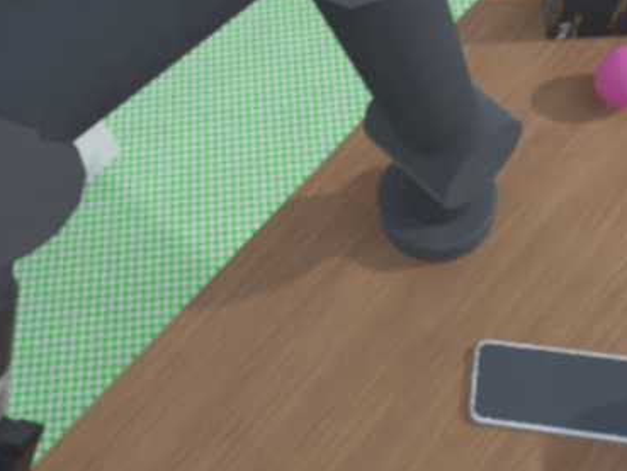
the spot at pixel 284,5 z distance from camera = 72.8in
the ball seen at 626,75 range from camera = 25.9in
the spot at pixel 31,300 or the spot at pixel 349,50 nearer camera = the spot at pixel 349,50
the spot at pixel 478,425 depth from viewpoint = 23.2in
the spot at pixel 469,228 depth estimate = 24.7in
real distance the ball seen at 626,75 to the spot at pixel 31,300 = 52.1in
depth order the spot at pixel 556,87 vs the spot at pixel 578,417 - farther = the spot at pixel 556,87
